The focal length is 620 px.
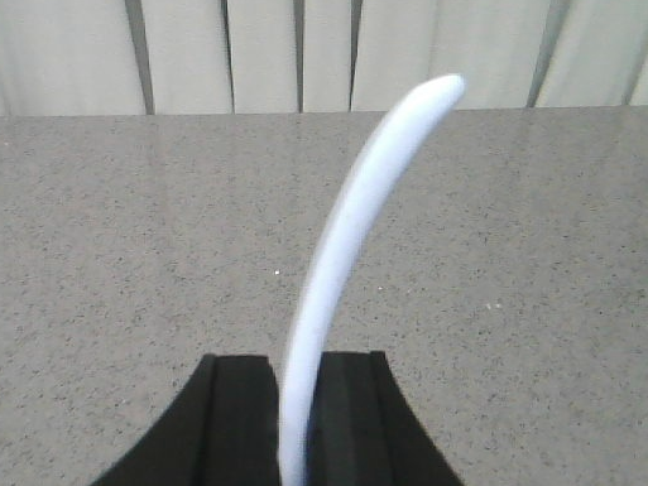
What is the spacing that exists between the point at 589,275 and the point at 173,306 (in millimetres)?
350

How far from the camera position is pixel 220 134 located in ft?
2.316

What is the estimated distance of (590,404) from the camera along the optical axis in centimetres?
44.1

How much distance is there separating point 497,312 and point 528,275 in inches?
2.34

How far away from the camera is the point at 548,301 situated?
52.1 cm

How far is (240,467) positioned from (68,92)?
2.349ft

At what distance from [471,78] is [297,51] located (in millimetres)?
215

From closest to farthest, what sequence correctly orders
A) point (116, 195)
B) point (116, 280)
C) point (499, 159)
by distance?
point (116, 280), point (116, 195), point (499, 159)

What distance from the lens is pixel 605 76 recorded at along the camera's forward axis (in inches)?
31.04

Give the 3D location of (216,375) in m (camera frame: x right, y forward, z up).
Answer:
(-0.019, 0.107, -0.023)

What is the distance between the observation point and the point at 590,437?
1.378ft

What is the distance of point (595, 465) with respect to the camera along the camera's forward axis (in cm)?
40.4

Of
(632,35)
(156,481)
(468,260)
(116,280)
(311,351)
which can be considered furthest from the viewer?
(632,35)

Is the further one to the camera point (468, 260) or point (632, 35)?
point (632, 35)

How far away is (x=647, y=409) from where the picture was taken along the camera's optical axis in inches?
17.36

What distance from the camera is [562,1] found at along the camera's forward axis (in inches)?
28.87

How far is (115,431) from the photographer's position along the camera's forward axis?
0.399 metres

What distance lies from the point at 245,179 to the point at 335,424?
0.556 m

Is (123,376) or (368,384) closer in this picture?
(368,384)

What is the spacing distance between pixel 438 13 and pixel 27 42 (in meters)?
0.466

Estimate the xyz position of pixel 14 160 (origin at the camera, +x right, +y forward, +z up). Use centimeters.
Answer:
(-32.2, 64.0, 8.5)

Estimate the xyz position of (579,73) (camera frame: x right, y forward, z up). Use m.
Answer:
(0.308, 0.778, 0.205)

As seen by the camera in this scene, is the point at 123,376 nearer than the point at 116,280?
Yes
